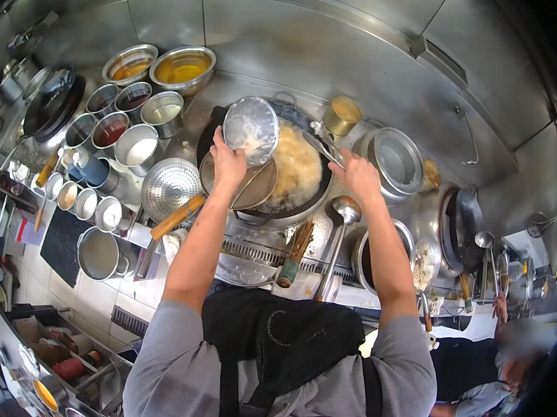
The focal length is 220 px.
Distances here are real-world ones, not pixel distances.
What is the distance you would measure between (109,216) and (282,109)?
74.2cm

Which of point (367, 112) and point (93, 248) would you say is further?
point (367, 112)

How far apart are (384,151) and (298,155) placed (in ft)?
1.57

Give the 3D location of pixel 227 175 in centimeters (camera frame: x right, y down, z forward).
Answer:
(-10.0, -6.4, 40.9)

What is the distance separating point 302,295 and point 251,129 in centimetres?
54.5

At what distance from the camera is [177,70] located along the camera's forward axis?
2.391 feet

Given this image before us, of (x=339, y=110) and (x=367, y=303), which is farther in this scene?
(x=339, y=110)

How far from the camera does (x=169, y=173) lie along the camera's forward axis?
703 millimetres

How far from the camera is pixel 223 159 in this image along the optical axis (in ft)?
1.37

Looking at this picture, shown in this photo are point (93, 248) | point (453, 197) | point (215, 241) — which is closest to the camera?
point (215, 241)

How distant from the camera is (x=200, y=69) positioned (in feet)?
2.51

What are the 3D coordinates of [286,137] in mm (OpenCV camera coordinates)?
(32, -248, 724)

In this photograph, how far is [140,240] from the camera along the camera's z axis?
63.2 centimetres

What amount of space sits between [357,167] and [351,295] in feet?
1.76

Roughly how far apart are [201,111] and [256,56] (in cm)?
37.2

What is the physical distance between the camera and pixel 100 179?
562 mm

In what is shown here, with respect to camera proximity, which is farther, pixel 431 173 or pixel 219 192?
pixel 431 173

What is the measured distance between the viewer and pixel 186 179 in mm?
731

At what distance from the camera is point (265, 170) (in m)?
0.64

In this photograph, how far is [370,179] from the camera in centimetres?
42.6

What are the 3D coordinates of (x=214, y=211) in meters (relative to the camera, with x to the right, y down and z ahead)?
(-0.118, 0.006, 0.385)

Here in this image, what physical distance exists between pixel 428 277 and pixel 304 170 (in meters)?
0.79

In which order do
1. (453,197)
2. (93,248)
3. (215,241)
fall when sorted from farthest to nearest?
(453,197) → (93,248) → (215,241)
